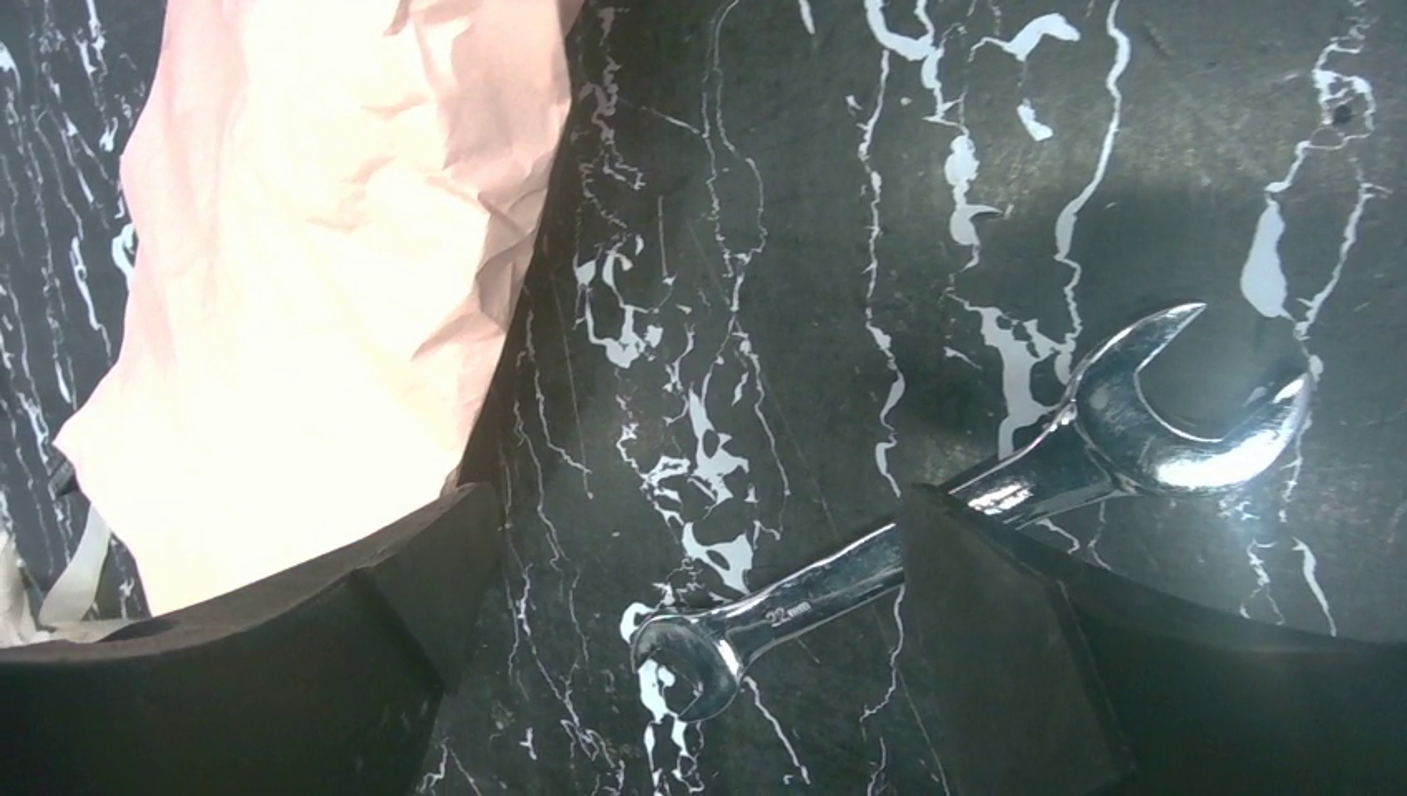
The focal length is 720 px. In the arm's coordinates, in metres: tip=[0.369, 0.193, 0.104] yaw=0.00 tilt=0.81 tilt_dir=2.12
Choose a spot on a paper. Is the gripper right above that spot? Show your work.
Paper: at (339, 156)
Where the gripper would land: (829, 414)
Error right in the picture ≈ -0.125 m
Error up in the picture ≈ 0.077 m
Picture right, in the arm's axes = (cos(yaw), sin(yaw)) = (cos(0.00), sin(0.00)) = (1.000, 0.000)
Picture up, in the arm's axes = (-sin(yaw), cos(yaw)) = (0.000, 1.000)
Move = error right · picture right + error up · picture up = -0.125 · (1.000, 0.000) + 0.077 · (0.000, 1.000) = (-0.125, 0.077) m
New position = tip + move = (0.369, 0.193) + (-0.125, 0.077) = (0.244, 0.270) m
Length of the move = √((-0.125)² + 0.077²) = 0.147 m
Lined up (within 0.02 m)? 0.147 ≥ 0.02, so no
